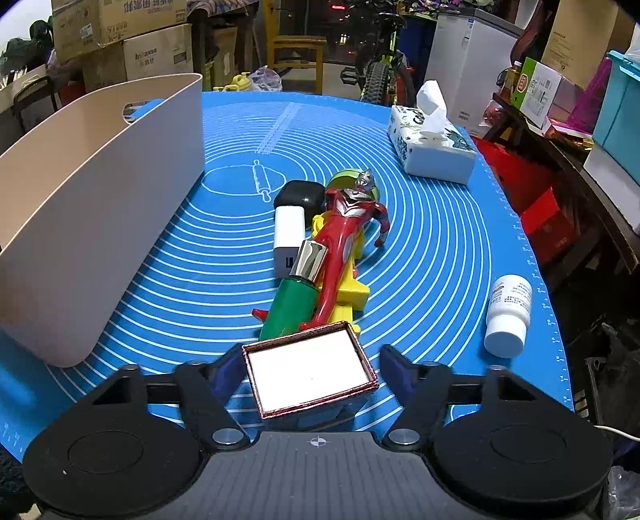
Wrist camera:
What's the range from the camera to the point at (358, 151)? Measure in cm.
Approximately 37.7 cm.

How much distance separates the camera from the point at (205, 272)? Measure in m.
Looks like 0.230 m.

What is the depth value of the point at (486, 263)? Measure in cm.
It's 26.5 cm away.

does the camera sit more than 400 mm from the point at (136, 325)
no

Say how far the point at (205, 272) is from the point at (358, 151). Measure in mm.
It comes to 267 mm.

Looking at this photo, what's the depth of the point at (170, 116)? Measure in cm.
The camera is 19.5 cm from the point at (170, 116).

